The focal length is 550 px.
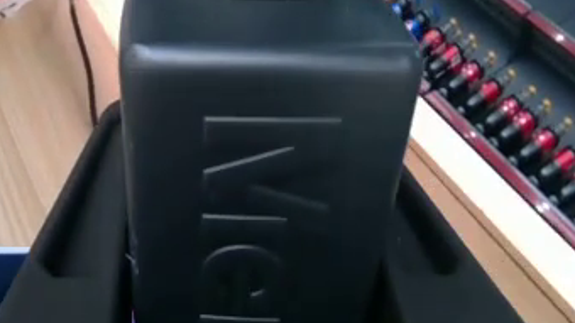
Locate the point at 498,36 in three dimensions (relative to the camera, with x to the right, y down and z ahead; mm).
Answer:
(698, -427, 1987)

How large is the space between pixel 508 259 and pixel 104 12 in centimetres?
47.7

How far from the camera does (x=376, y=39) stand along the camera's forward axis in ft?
0.215

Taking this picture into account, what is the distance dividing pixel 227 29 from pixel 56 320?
4.3 cm

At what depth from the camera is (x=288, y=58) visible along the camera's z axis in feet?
0.207

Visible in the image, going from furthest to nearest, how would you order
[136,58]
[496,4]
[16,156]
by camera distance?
1. [496,4]
2. [16,156]
3. [136,58]

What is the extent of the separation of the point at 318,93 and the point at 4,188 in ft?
0.763

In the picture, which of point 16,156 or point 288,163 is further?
point 16,156

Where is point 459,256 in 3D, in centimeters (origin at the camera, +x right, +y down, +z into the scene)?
(2.5, 1.4, 8.9)

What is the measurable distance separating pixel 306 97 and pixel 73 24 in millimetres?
492

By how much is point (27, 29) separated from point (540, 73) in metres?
1.825

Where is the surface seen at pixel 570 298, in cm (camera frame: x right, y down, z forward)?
(12.8, 6.2, 28.4)

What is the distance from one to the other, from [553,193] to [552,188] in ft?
0.053

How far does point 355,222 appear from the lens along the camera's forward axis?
0.249 feet

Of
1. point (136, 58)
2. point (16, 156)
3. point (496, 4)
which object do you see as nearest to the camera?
point (136, 58)

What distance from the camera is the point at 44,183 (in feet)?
0.928

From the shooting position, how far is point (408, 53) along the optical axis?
0.066m

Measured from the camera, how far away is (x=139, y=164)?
0.067 meters

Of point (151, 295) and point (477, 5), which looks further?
point (477, 5)

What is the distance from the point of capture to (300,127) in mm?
67

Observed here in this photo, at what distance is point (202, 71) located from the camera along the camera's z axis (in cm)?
6.1

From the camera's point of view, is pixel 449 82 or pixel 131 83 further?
pixel 449 82

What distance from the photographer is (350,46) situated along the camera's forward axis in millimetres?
65
